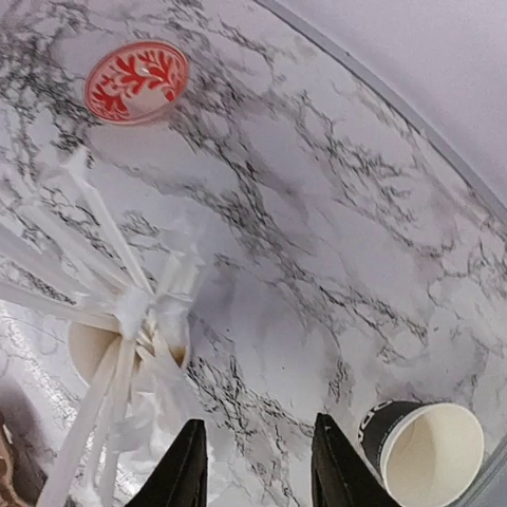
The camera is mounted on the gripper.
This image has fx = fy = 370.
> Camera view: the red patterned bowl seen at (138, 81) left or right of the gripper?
Left.
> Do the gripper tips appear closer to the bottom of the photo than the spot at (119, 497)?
No.
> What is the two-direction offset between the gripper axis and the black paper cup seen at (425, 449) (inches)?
Right by 6.3 inches / down by 8.2 inches.
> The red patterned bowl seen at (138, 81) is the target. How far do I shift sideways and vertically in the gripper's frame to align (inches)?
Left by 5.3 inches / up by 3.9 inches.
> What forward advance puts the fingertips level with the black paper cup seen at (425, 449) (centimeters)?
~11.2 centimeters.
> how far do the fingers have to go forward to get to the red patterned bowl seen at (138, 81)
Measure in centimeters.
~36.7 centimeters.
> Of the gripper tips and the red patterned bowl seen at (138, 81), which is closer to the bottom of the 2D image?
The gripper tips.
